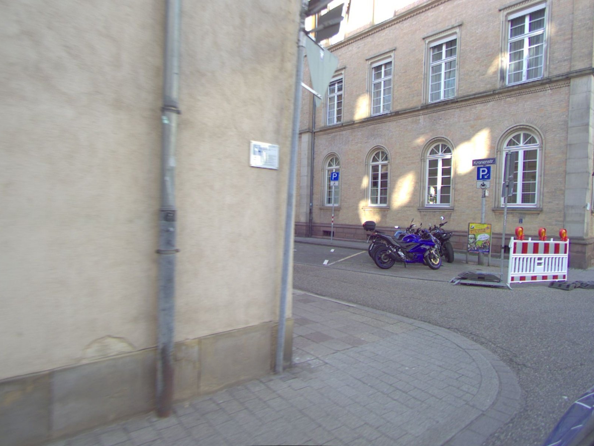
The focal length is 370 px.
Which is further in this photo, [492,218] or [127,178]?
[492,218]

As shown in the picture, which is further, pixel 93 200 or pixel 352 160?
pixel 352 160

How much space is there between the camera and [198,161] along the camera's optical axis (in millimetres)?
2864

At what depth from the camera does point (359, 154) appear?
59.9ft

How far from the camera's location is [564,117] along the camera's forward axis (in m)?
12.0

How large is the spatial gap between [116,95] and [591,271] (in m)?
12.9

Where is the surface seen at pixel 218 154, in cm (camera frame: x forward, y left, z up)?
(298, 64, 54)

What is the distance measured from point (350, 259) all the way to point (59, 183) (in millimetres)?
10593

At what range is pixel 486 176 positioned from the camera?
37.3ft

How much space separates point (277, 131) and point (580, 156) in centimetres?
1229

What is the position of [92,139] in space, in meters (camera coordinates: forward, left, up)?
(2.36, 1.32, 0.52)

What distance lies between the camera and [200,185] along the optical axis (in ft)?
9.45

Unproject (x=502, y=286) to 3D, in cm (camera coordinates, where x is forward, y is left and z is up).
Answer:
(817, -450, -134)

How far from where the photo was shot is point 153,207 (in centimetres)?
265

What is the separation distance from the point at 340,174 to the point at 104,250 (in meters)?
17.3

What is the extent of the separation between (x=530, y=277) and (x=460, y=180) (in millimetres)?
6782

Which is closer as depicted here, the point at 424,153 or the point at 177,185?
the point at 177,185

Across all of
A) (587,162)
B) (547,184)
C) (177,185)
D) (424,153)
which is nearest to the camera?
(177,185)

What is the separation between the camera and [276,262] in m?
11.4

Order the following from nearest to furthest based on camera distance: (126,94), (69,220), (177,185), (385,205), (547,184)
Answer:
(69,220)
(126,94)
(177,185)
(547,184)
(385,205)

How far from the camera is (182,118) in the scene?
8.96 ft

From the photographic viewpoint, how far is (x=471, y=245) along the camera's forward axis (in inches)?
458

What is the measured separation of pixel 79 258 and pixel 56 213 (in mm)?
300
